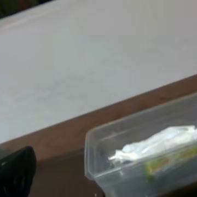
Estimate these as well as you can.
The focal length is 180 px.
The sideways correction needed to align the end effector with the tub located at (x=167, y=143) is 10.2 centimetres right.
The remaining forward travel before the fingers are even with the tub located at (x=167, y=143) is 25.0 centimetres.
